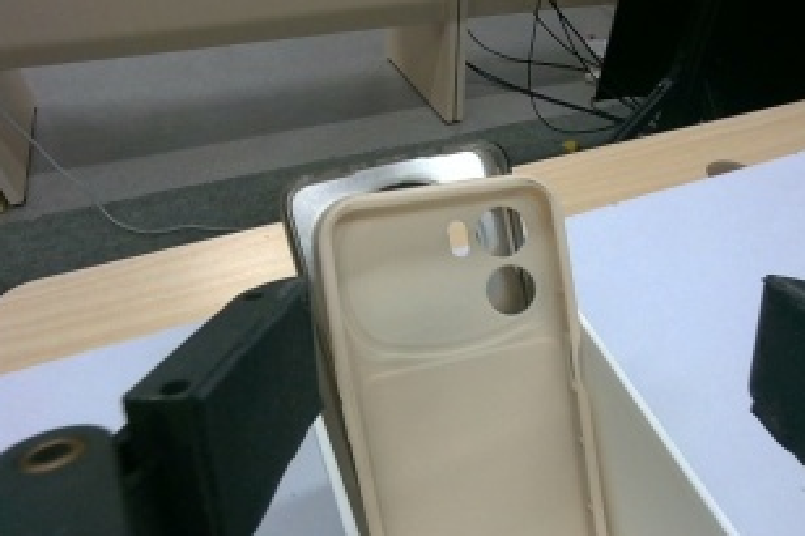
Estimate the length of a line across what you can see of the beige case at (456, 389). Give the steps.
Real size ≈ 8.4 cm
Edges: (343, 405), (579, 373)
Size in pixels = √((579 - 343)² + (405 - 373)²) = 238 px
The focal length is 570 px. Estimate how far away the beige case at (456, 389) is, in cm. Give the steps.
Distance = focal length × real size / size in pixels = 570 × 8.4 / 238 = 20.1 cm
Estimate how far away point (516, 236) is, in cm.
20.9
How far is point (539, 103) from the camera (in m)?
1.935
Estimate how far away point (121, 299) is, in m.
0.350
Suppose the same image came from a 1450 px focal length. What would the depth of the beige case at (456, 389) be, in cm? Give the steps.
Distance = focal length × real size / size in pixels = 1450 × 8.4 / 238 = 51.2 cm
